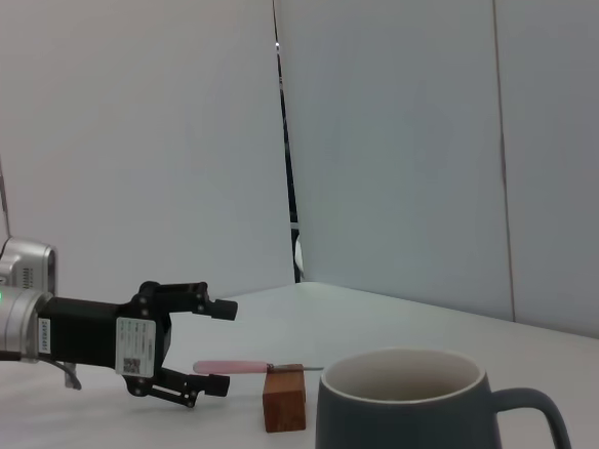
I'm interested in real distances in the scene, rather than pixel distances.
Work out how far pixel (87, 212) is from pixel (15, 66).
20.5 cm
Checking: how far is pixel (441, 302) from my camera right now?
77.7 cm
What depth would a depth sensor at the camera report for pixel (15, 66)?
79.1 cm
